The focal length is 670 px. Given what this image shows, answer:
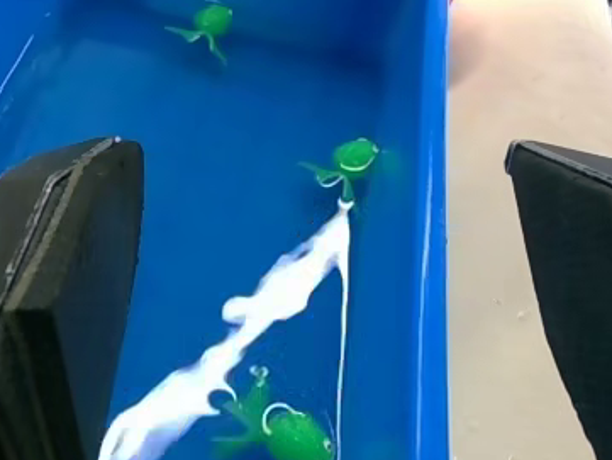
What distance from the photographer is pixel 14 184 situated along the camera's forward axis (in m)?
0.071

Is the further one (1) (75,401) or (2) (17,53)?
(2) (17,53)

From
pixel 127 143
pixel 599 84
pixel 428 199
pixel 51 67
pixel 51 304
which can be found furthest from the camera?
pixel 599 84

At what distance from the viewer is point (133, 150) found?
0.091m

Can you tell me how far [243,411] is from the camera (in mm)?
209

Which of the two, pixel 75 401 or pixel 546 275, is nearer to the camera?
pixel 75 401

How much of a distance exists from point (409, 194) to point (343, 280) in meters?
0.051

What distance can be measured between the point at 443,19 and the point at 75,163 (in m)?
0.231

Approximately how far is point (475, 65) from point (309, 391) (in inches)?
9.98

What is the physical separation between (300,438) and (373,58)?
7.88 inches

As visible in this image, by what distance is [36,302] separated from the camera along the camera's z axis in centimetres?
5.8

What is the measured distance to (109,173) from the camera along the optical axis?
78 millimetres

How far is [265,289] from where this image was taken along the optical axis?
240 mm

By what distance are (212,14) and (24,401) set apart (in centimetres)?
28.9

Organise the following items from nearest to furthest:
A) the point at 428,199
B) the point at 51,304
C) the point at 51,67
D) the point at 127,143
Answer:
1. the point at 51,304
2. the point at 127,143
3. the point at 428,199
4. the point at 51,67

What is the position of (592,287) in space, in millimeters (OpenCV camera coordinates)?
(33, 7, 77)

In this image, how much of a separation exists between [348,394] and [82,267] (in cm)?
16.0

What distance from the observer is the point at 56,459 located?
0.222 feet

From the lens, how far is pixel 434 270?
7.33 inches

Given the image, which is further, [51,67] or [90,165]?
[51,67]

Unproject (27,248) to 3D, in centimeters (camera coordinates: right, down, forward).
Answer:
(-2.6, 0.2, 6.2)

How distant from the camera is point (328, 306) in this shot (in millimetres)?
241

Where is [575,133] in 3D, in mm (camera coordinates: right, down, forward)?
(154, -55, 382)
